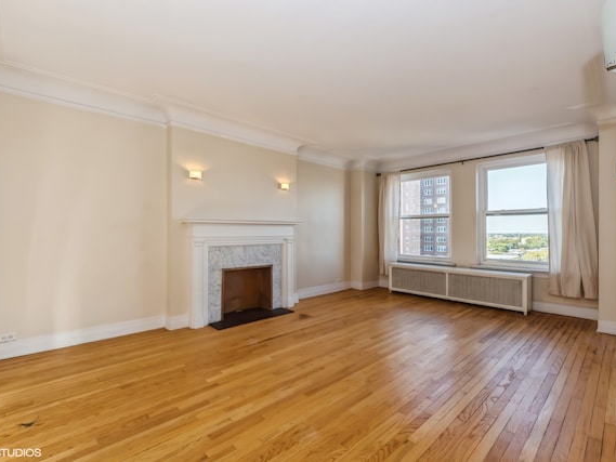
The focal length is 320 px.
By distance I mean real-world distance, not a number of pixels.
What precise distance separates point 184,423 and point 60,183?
8.80ft

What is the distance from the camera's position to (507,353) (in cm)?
314

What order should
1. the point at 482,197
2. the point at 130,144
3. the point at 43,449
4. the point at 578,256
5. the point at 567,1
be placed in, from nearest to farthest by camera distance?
the point at 43,449 → the point at 567,1 → the point at 130,144 → the point at 578,256 → the point at 482,197

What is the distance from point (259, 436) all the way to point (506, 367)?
225 centimetres

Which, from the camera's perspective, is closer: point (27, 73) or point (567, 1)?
point (567, 1)

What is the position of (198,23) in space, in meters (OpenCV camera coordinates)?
(-0.76, -1.45, 2.18)

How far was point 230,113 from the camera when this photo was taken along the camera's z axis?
381 centimetres

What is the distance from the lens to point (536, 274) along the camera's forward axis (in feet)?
15.5

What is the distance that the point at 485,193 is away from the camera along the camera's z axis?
5.31 meters

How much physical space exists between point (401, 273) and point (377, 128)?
9.14ft

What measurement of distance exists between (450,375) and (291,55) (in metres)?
2.94

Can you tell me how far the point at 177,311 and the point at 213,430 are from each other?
7.20 ft

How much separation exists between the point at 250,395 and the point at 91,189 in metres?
2.69

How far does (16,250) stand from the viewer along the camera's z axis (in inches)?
114

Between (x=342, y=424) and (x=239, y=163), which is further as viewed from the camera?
(x=239, y=163)

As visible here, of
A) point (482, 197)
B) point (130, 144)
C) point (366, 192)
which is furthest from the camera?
point (366, 192)

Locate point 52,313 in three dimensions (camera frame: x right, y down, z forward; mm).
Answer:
(-2553, 821, 3077)

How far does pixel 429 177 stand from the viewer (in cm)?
600

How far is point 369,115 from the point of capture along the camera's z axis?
3.92 meters

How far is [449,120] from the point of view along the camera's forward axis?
4.10 metres

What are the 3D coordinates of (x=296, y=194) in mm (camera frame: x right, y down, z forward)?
(-199, -600, 5137)

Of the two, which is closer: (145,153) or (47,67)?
(47,67)

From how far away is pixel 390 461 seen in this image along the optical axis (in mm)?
1652
